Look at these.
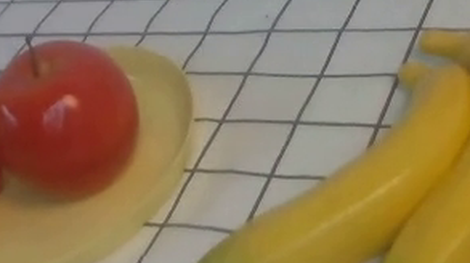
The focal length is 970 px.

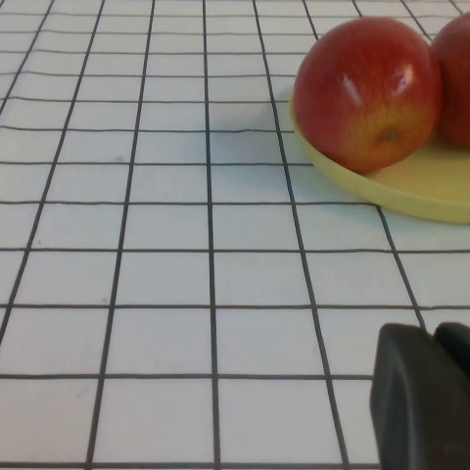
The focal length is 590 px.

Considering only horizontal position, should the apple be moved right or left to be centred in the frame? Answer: left
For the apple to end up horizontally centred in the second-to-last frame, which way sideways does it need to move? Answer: right
